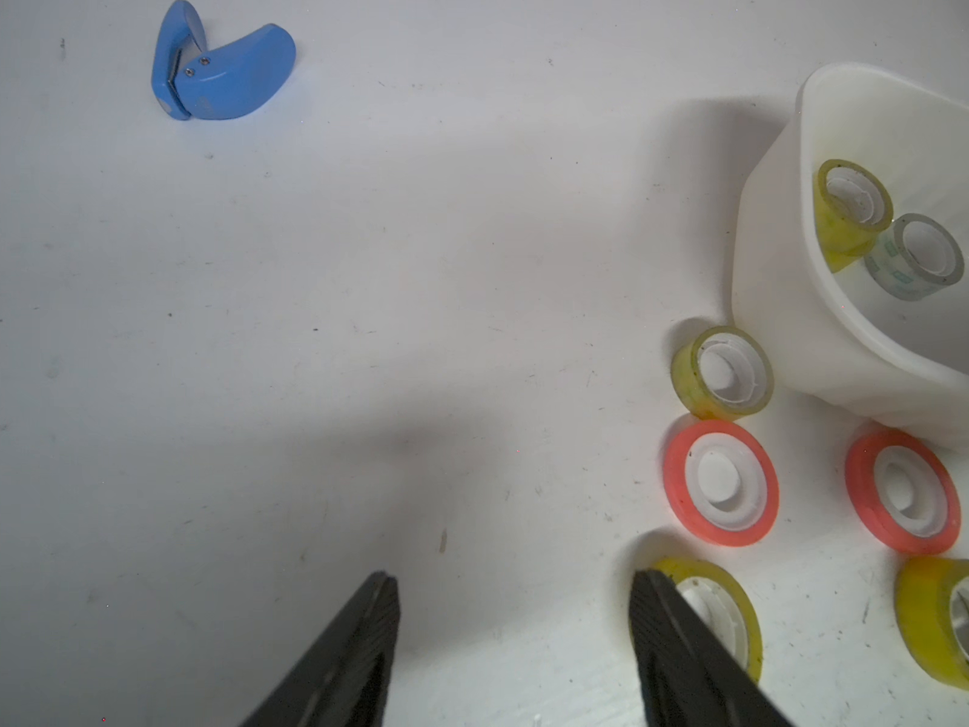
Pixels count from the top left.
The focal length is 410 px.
**How far is the yellow tape roll at (958, 657) from me, looking through this camera?**
0.165 meters

**distance gripper fingertips→the blue cutter at (207, 84)?**
0.246 meters

**I'm trying to aim at the yellow tape roll at (958, 657) — tell me the sideways and up/down shift.**
0.179 meters right, then 0.089 meters down

